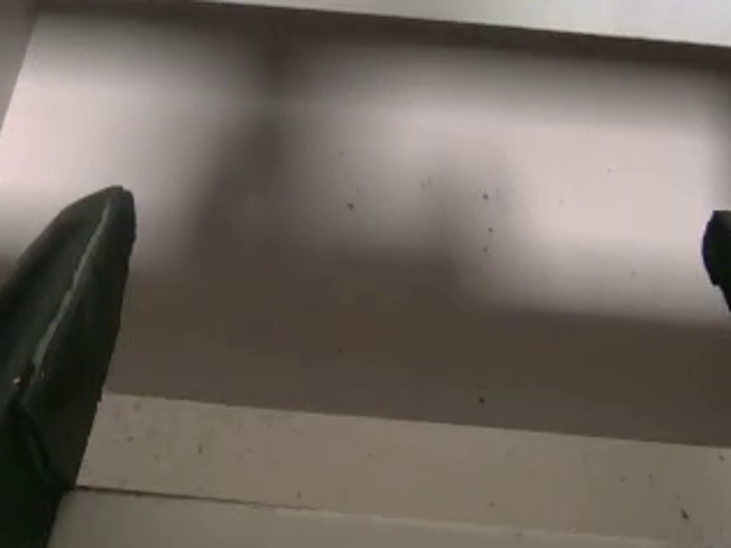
Does pixel (239, 93) fall at a range of less than 700 millimetres from the camera? Return a boolean.
=> true
How far into the scene is pixel (244, 232), counting from the camera in millimeters?
=> approx. 321 millimetres
Along the viewing direction, how far away is pixel (503, 139) in millimeters?
=> approx. 332 millimetres
Quick check: how far is pixel (401, 243) from pixel (239, 93) in millimeters?
=> approx. 101 millimetres
Report the depth value at pixel (246, 121). Report lengths in millimeters.
=> approx. 333 millimetres
Quick one: depth of pixel (382, 220) in millimeters?
=> approx. 321 millimetres
Need depth of pixel (24, 61) from the camera. Report lengths in millimeters.
=> approx. 344 millimetres
